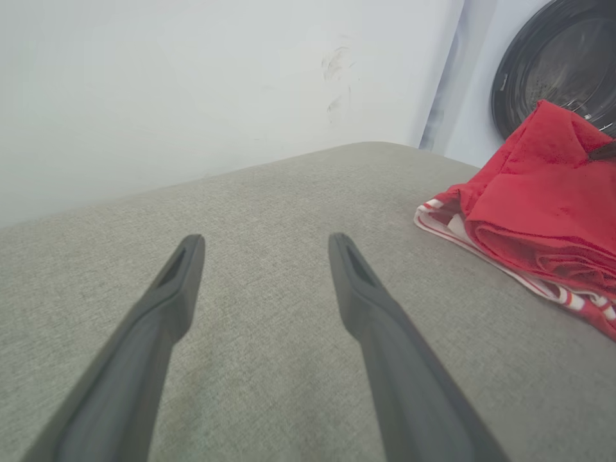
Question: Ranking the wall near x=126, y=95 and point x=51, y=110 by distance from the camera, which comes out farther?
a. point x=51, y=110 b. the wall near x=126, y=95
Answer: b

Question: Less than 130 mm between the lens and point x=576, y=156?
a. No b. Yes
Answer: a

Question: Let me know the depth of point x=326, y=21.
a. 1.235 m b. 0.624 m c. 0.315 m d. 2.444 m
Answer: b

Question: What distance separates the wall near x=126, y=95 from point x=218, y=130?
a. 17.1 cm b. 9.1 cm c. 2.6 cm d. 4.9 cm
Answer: a

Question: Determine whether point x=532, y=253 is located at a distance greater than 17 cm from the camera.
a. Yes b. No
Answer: a

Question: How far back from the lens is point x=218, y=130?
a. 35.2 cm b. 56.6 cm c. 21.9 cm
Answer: b

